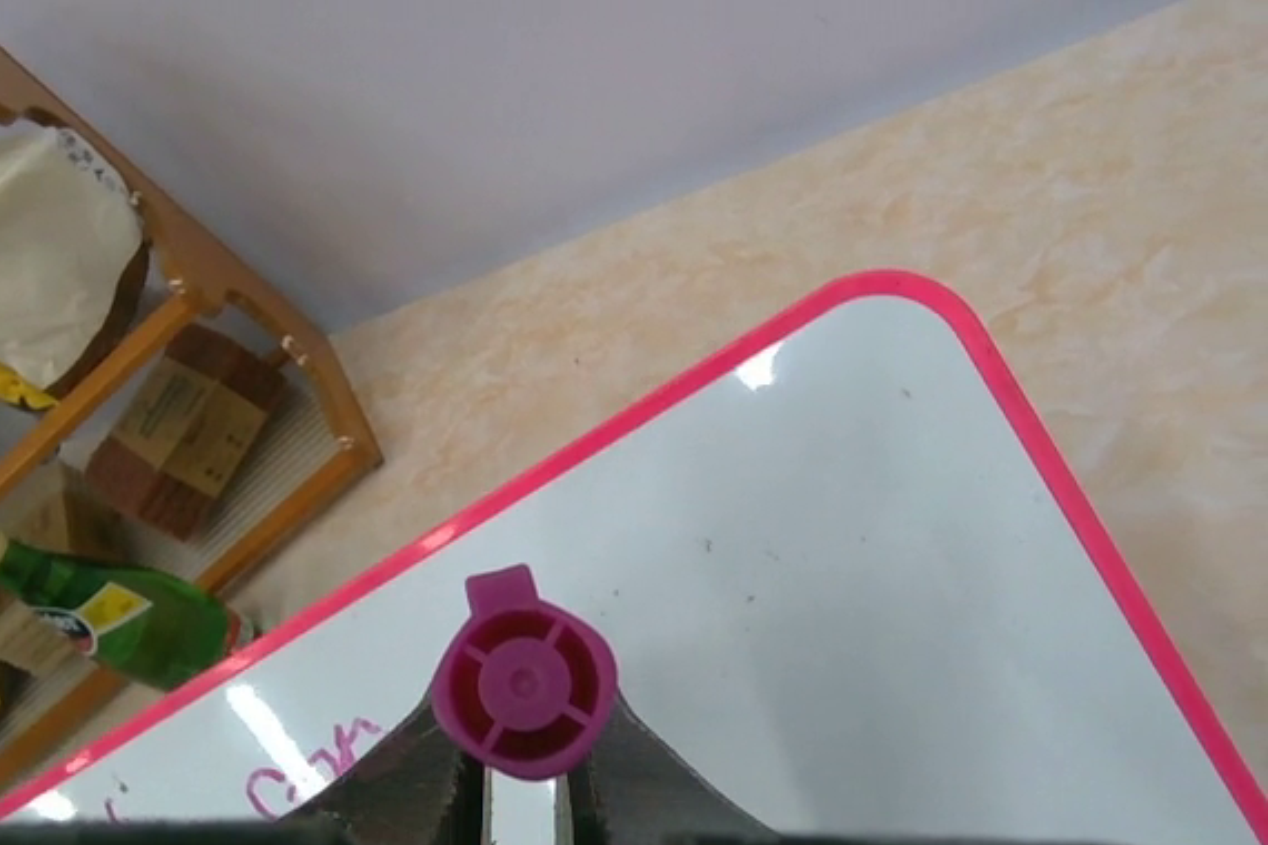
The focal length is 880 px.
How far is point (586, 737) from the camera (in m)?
0.084
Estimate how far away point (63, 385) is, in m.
0.532
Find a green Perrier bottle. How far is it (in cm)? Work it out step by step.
Position in the image: (147, 625)
Opposite edges: (76, 646), (117, 565)
Apparent span = sqrt((117 - 76)^2 + (646 - 565)^2) = 91 px
Physical span: about 5.1 cm
Depth = focal length * physical span / apparent span = 880 * 5.1 / 91 = 49.3 cm
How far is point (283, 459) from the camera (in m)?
0.648
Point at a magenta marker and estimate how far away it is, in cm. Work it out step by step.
Position in the image: (523, 683)
Opposite edges: (449, 647), (611, 702)
Apparent span = sqrt((611 - 449)^2 + (702 - 647)^2) = 171 px
Physical span: about 1.7 cm
Depth = focal length * physical span / apparent span = 880 * 1.7 / 171 = 8.7 cm
